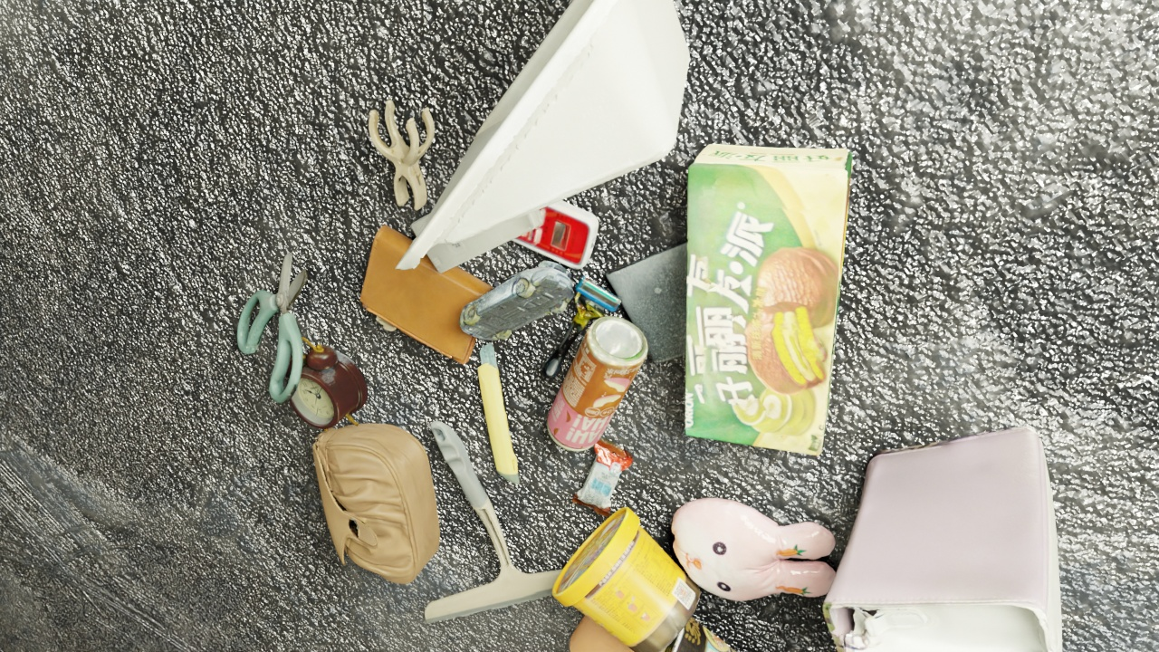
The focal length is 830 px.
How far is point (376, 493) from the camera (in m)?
0.953
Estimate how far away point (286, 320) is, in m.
0.928
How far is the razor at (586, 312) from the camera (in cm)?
79.2
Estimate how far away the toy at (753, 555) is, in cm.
81.5
